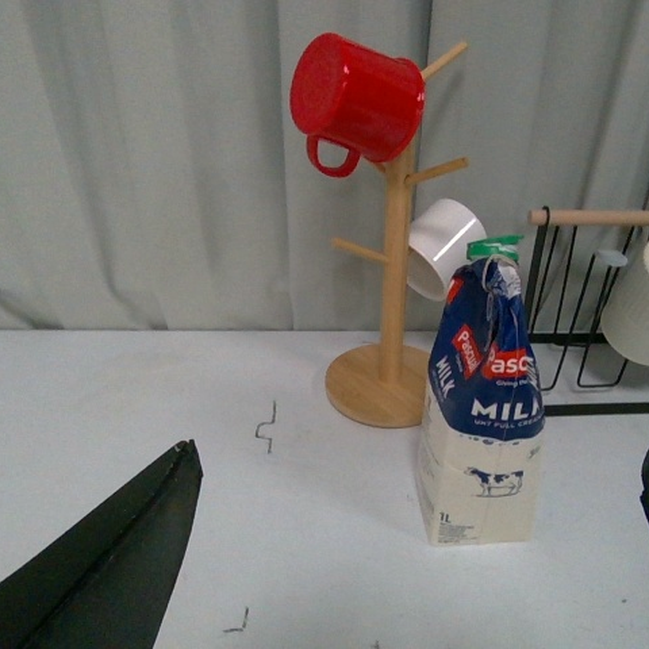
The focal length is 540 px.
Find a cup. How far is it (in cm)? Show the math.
Position in the image: (357, 98)
Edge pixels: (291, 89), (414, 134)
Apparent span = sqrt((414 - 291)**2 + (134 - 89)**2) = 131 px
Actual span ~ 9.1 cm
Depth = focal length * actual span / apparent span = 540 * 9.1 / 131 = 37.5 cm
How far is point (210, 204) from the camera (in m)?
0.52
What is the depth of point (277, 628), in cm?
33.3
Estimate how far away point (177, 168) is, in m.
0.49
